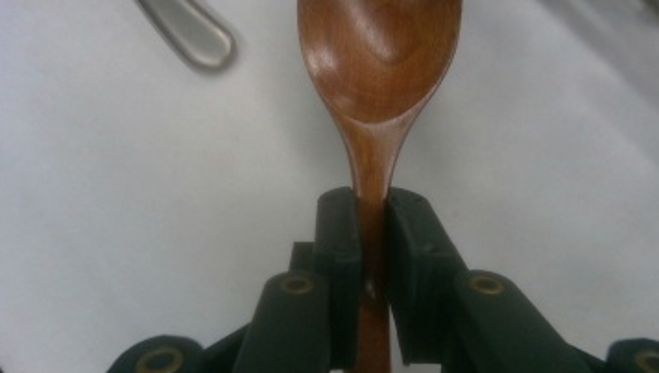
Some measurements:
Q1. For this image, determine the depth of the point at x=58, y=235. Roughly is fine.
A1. ~6 in

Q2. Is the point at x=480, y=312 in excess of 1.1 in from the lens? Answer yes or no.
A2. yes

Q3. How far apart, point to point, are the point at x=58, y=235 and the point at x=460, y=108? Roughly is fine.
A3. ~6 in

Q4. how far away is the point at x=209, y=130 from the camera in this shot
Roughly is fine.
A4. ~6 in

